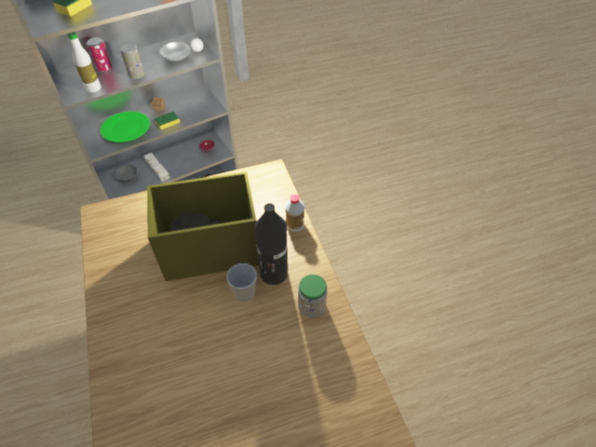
the jar at <312, 295> range from camera ... 1.3 m
the bottle at <294, 213> depth value ... 1.5 m
the spot at pixel <373, 386> depth ... 1.2 m
sensor-to-cup at <242, 279> distance ... 1.4 m
distance camera to the spot at pixel <151, 293> ... 1.4 m
the spot at pixel <160, 237> range from camera ... 1.3 m
more distant: the spot at pixel <185, 269> or the spot at pixel <535, 333> ... the spot at pixel <535, 333>
